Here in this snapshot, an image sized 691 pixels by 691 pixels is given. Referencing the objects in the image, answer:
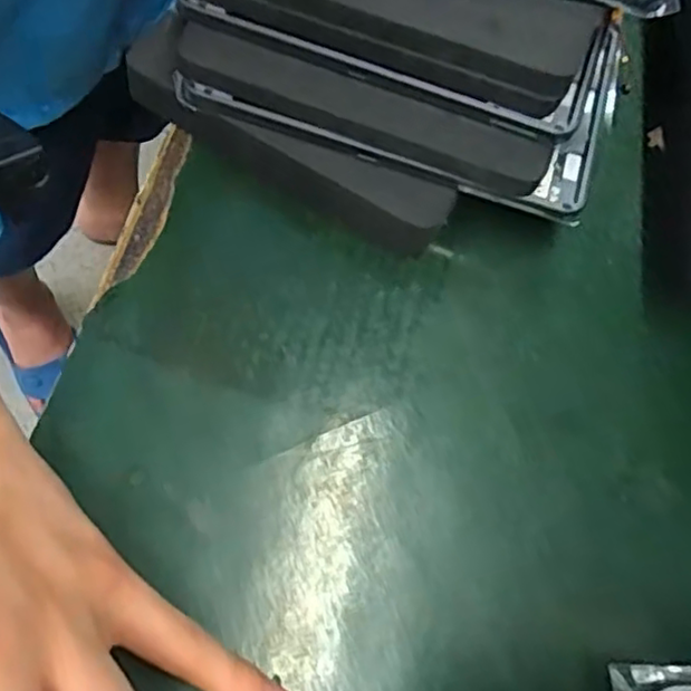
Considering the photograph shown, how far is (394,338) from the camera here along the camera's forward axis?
0.933ft

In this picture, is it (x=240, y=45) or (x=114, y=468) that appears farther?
(x=240, y=45)

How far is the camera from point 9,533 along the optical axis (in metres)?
0.19

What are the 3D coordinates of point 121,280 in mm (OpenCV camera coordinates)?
(-92, -27, 275)

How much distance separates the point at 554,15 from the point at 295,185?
116 mm

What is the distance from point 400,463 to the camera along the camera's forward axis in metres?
0.27

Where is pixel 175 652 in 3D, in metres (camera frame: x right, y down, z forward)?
(-0.052, 0.089, 0.214)

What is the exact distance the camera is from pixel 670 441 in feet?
0.95

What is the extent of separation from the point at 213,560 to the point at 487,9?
0.728ft

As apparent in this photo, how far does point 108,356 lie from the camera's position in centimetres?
26.0

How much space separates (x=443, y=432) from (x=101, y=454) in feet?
0.41

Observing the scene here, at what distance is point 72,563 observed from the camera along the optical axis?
0.663 ft

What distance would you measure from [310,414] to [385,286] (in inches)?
2.44

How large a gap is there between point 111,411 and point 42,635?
89 mm

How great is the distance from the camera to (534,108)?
0.27 metres

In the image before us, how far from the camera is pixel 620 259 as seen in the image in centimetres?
31.2

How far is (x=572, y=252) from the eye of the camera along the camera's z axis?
1.007ft

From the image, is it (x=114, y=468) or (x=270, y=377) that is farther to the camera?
(x=270, y=377)

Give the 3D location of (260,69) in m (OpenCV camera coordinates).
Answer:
(-0.035, -0.113, 0.275)

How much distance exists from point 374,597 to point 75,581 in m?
0.10
